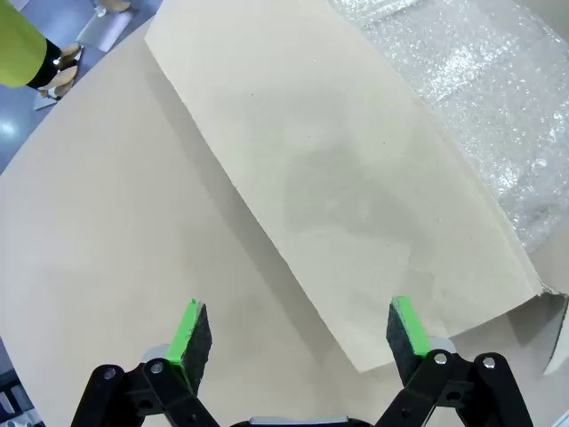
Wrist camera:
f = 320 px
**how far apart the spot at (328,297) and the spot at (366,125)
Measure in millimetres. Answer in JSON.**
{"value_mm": 107}

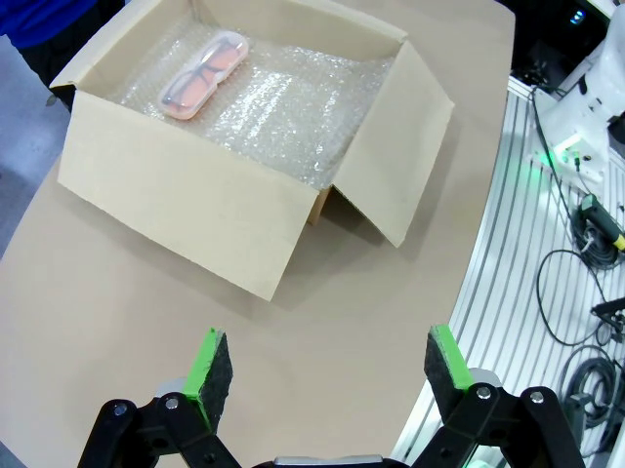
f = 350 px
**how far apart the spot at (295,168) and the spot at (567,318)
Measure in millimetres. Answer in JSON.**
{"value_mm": 609}

